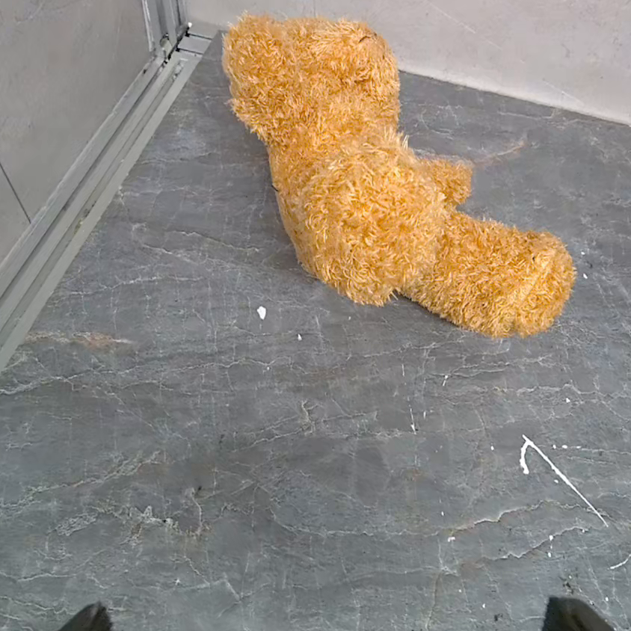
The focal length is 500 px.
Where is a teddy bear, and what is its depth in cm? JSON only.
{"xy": [382, 235], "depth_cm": 22.0}
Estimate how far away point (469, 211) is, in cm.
42.8
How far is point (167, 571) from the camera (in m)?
0.274
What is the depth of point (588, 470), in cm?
32.5
